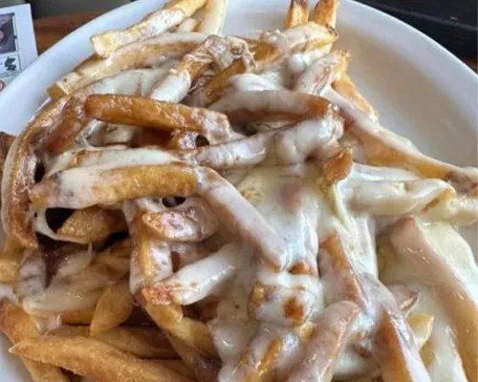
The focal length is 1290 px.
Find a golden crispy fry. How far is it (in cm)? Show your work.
Position in the image: (112, 185)
Edge pixels: (30, 193), (194, 178)
Size in the image = sqrt((194 - 30)^2 + (193 - 178)^2) = 165 px
Physical size ≈ 7.5 cm
Depth = focal length * physical size / size in the image = 1290 * 7.5 / 165 = 58.6 cm
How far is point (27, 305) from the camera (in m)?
0.60
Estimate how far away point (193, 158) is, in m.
0.60
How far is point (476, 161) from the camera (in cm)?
71.5
